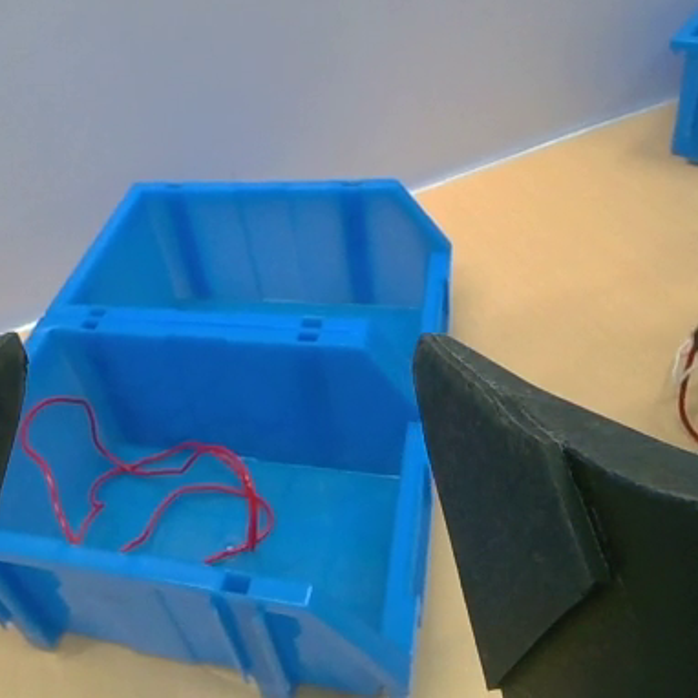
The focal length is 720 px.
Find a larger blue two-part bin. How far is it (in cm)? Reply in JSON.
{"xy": [274, 360], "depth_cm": 39.6}
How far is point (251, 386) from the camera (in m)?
0.415
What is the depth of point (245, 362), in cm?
40.4
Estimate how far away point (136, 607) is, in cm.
33.0
